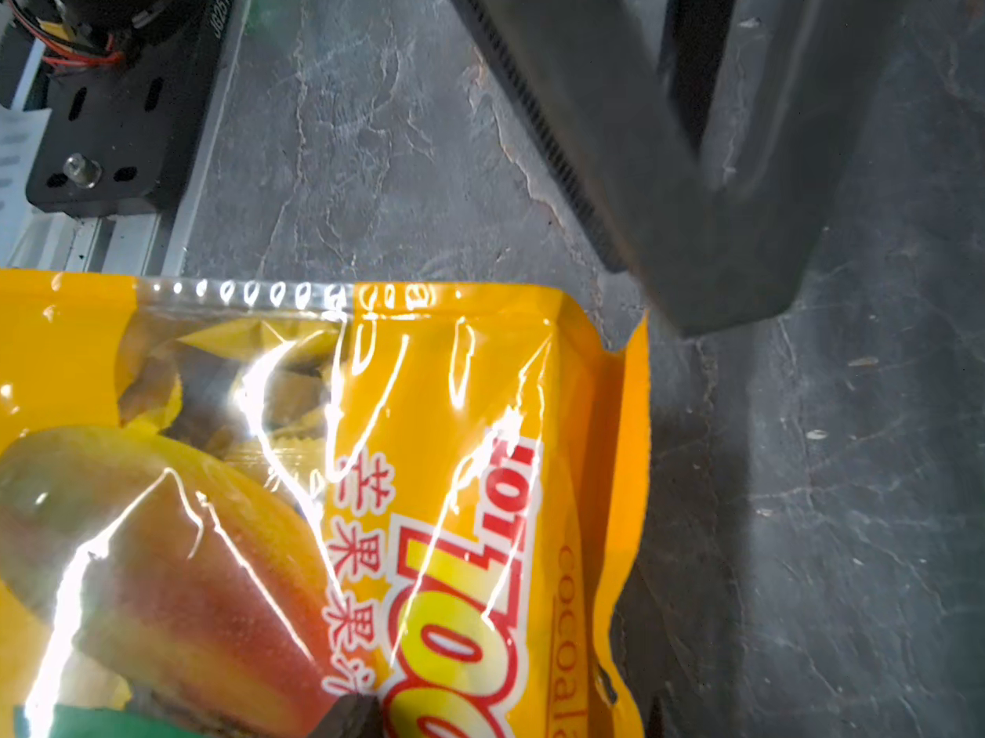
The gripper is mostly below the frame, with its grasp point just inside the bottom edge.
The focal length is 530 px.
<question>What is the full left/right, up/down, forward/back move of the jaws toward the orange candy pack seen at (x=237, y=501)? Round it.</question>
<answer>left 0.05m, up 0.03m, forward 0.02m</answer>
